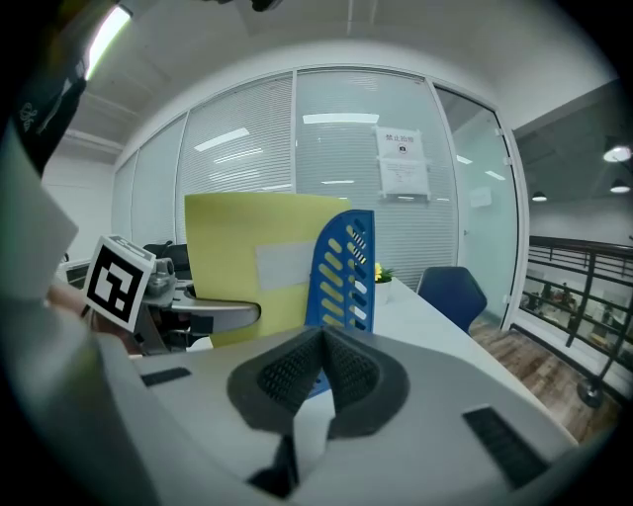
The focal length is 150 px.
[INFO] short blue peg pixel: Not in this picture.
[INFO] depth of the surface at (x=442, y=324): 0.35 m.
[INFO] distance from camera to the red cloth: Not in frame.
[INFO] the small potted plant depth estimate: 0.50 m.
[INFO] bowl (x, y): Bowl not visible.
